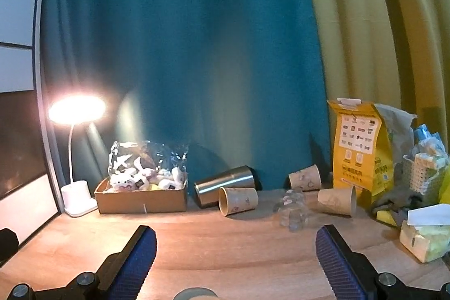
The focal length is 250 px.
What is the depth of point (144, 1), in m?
0.572
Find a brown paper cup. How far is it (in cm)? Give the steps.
Position in the image: (306, 178)
Edge pixels: (290, 183), (320, 176)
Apparent size = √((320 - 290)² + (183 - 176)²) = 31 px
True size ≈ 8.7 cm
Distance from the camera = focal length · true size / apparent size = 250 · 8.7 / 31 = 70.2 cm
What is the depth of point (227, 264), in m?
0.427
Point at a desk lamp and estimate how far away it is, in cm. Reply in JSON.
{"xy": [72, 110], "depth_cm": 53.9}
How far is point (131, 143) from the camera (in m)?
0.674
